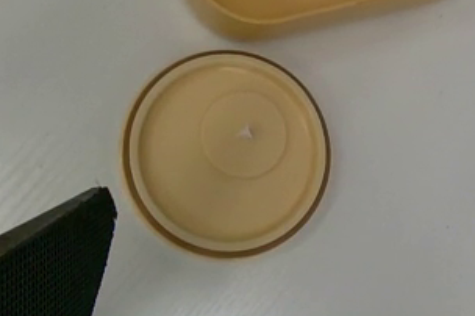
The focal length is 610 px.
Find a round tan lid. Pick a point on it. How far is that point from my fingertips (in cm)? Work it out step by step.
Where the fingertips would meet: at (294, 199), depth ≈ 14.9 cm
Round tan lid: at (227, 143), depth ≈ 32.7 cm
Ahead = object depth - fingertip depth = 32.7 - 14.9 = 17.8 cm
Right of the fingertips ≈ -4.0 cm
Down from the fingertips ≈ -0.6 cm
Total distance = sqrt(ahead^2 + right^2 + down^2) = sqrt(17.8^2 + (-4.0)^2 + (-0.6)^2) = 18.3 cm
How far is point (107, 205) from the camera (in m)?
0.146
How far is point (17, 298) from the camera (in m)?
0.100
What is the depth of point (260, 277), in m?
0.329
